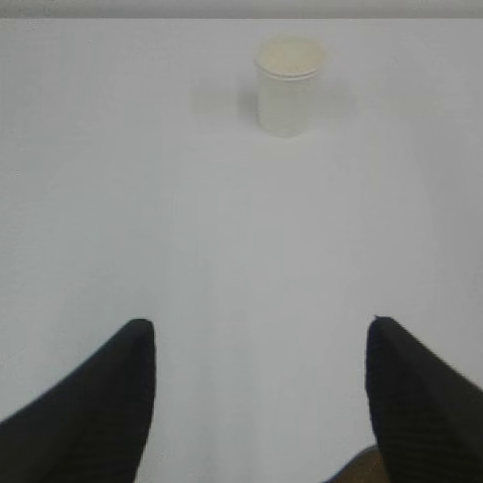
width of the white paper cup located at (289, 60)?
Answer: 5.8 centimetres.
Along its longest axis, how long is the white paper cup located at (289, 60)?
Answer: 10.1 centimetres.
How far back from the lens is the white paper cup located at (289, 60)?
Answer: 51.6 centimetres.
